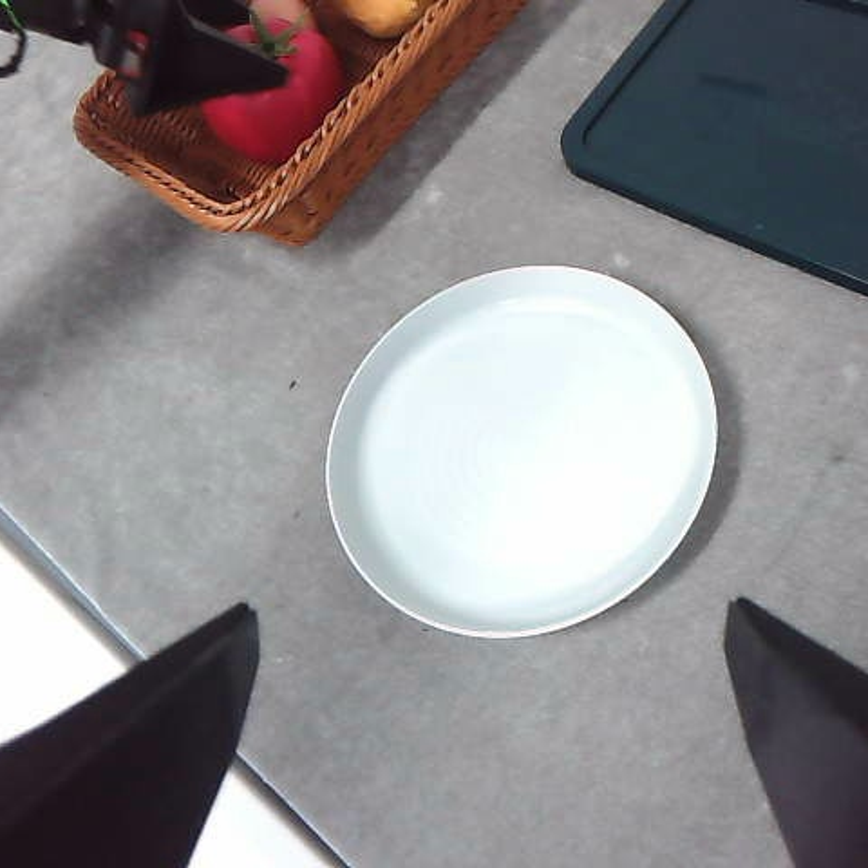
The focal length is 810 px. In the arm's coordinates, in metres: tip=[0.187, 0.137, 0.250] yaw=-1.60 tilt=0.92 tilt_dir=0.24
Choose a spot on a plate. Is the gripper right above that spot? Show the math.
Plate: pixel (523, 451)
Going straight down, the gripper lands at: (681, 787)
Gap right in the image ≈ -0.057 m
Gap up in the image ≈ 0.145 m
Image right, in the arm's axes = (cos(yaw), sin(yaw)) = (cos(-1.60), sin(-1.60)) = (-0.029, -1.000)
Image up, in the arm's axes = (-sin(yaw), cos(yaw)) = (1.000, -0.029)
Move = gap right × image right + gap up × image up = -0.057 × (-0.029, -1.000) + 0.145 × (1.000, -0.029) = (0.147, 0.053) m
Goal = tip + move = (0.187, 0.137) + (0.147, 0.053) = (0.334, 0.190) m
Length of the move = √(0.147² + 0.053²) = 0.156 m
Lined up (within 0.02 m)? 0.156 ≥ 0.02, so no
